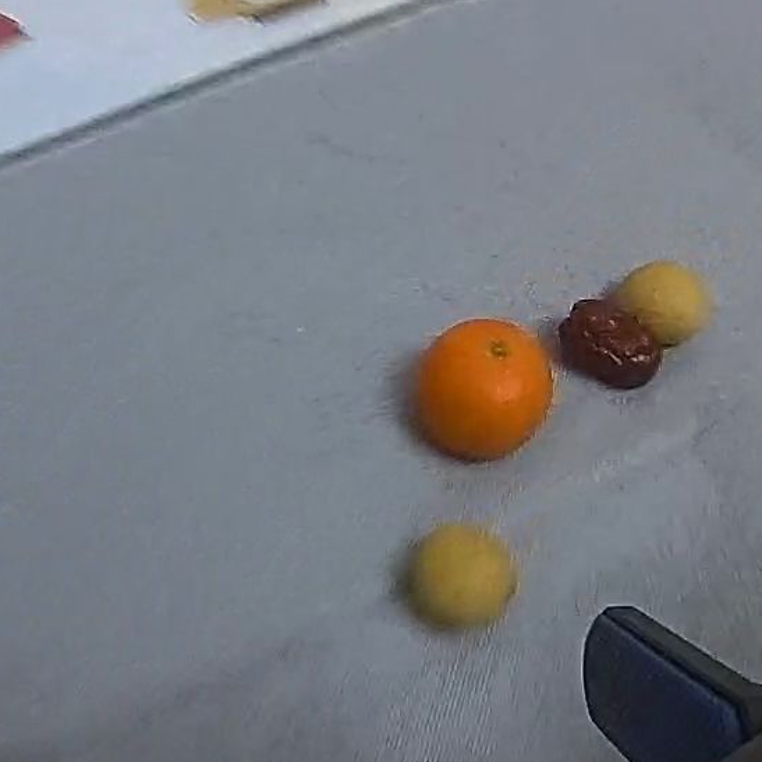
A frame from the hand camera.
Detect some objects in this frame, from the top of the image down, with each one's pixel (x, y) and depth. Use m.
1. round yellow fruit: [670, 300], 0.288 m
2. dark red date: [601, 340], 0.285 m
3. round yellow fruit: [460, 576], 0.244 m

